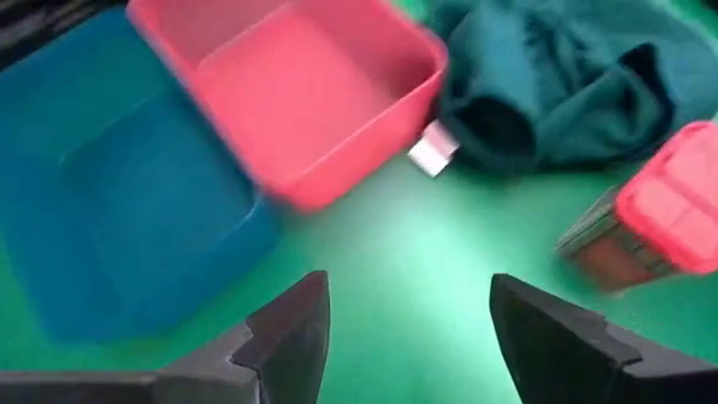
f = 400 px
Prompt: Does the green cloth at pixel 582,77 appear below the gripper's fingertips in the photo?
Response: no

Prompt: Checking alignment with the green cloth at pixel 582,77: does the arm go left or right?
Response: right

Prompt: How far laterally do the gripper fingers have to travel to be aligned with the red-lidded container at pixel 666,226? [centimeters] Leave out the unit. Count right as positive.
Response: +11.4

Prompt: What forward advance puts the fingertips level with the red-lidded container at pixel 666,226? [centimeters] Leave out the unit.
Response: 6.1

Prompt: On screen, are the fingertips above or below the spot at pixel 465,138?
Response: below

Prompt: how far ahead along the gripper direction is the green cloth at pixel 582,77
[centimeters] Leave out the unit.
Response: 16.8

